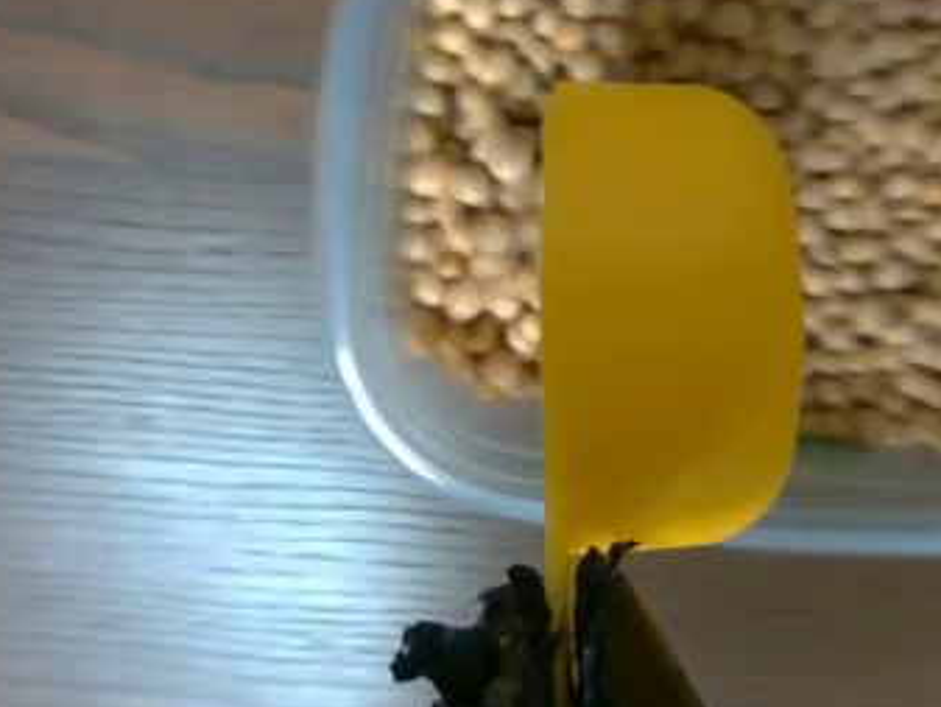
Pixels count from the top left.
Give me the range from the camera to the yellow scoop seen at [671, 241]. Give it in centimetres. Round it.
~11 centimetres.
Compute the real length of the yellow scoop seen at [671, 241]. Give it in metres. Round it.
~0.06 metres.
